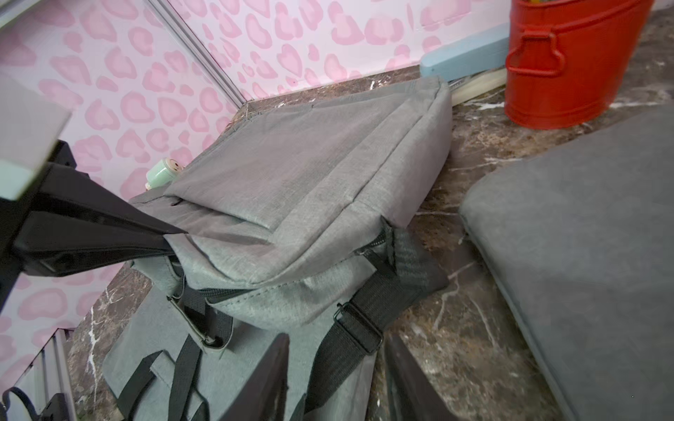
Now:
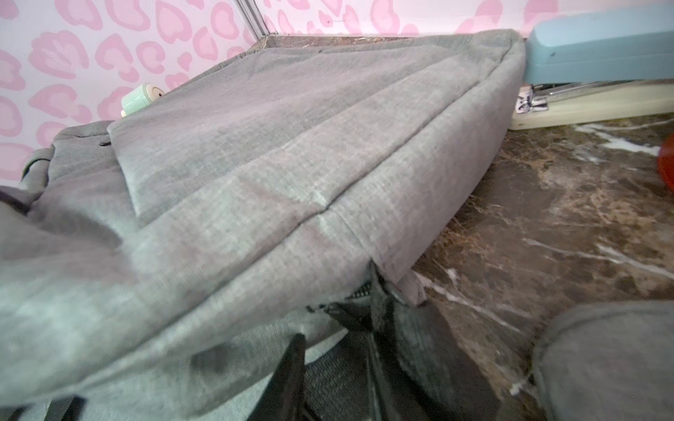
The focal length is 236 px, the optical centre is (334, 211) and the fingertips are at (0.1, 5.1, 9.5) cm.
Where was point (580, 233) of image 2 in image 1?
[476, 156]
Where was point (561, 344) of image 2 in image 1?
[467, 200]
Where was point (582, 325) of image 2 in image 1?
[474, 188]
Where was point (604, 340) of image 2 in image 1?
[482, 190]
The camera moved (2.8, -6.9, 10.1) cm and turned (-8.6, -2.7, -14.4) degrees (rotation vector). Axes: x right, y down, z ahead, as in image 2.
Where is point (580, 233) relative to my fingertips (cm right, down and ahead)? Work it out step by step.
In image 1: (476, 156)
Lens distortion: small, but non-square pixels can throw off triangulation
Depth ~ 15.8 cm
Right of the camera = (x - centre x) * depth / focal length = (580 - 334) * 15.8 / 236 = 16.5 cm
Down from the camera = (y - centre y) * depth / focal length = (233 - 211) * 15.8 / 236 = 1.5 cm
Offset = (right, down, depth) - fingertips = (16.5, 1.5, 15.8) - (0.1, 5.1, 9.5) = (16.4, -3.6, 6.3) cm
Between the fingers? no
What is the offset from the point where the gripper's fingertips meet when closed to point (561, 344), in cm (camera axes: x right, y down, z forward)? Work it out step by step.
In image 1: (467, 200)
Lens distortion: small
Without the rotation = (467, 200) rotated by (8.6, 2.7, 14.4) degrees = (486, 200)
Disparity in y = 200 - 344 = -144 px
Pixels from centre = 200 - 211 = -11 px
Depth = (focal length * move down - pixels from centre * move ahead) / disparity = (236 * (-6.9) - (-11) * 10.1) / (-144) = (-1628.4 - (-111.1)) / (-144) = -1517.3 / (-144) = 10.5 cm
Right of the camera ~ 10.1 cm
Down from the camera ~ 5.5 cm
Offset = (right, down, depth) - fingertips = (10.1, 5.5, 10.5) - (0.1, 5.1, 9.5) = (10.0, 0.4, 1.0) cm
Between the fingers? no
